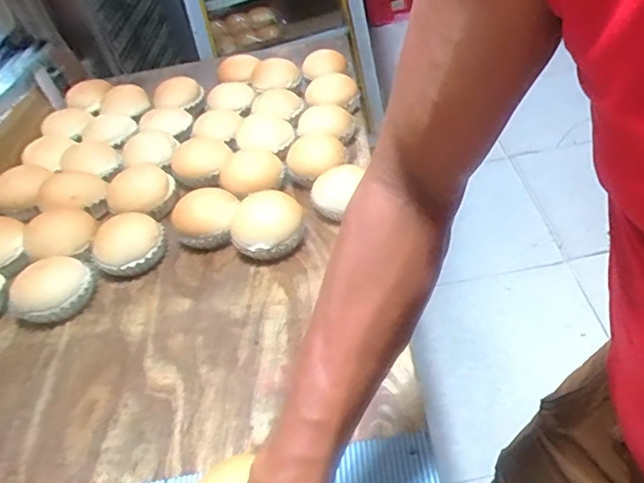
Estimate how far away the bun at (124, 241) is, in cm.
71.9
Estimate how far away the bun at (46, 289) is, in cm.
68.0
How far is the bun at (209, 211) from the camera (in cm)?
73.9
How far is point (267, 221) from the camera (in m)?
0.70
